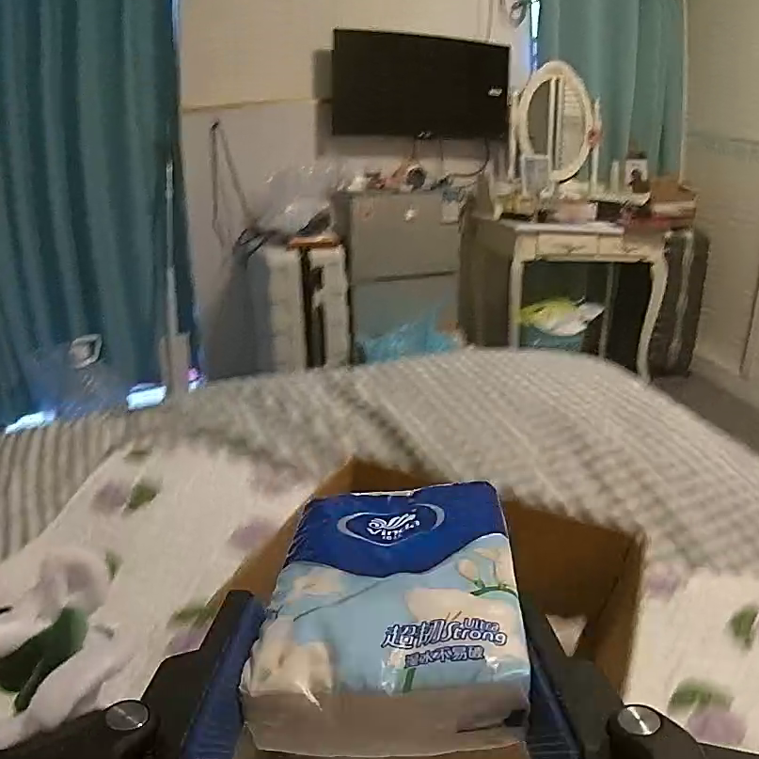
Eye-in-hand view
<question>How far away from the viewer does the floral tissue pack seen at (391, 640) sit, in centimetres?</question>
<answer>Its depth is about 9.8 cm.</answer>
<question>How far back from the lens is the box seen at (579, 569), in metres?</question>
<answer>That's 0.392 m.</answer>
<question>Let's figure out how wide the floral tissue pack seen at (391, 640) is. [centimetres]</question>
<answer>4.8 cm, roughly.</answer>
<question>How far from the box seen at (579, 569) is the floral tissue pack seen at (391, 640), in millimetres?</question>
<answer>Straight line: 329 mm.</answer>
